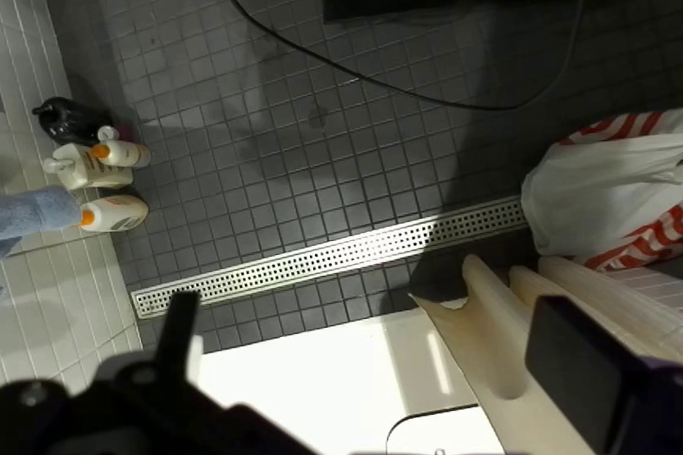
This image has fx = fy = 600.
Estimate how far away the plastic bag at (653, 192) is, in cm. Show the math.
Actual size ~ 26.7 cm
Opposite edges: (644, 112), (661, 260)
Size in pixels = sqrt((661 - 644)**2 + (260 - 112)**2) = 149 px
Distance = focal length * actual size / size in pixels = 600 * 26.7 / 149 = 107.5 cm
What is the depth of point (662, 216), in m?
1.05
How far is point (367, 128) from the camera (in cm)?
133.1
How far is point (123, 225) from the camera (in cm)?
142.3
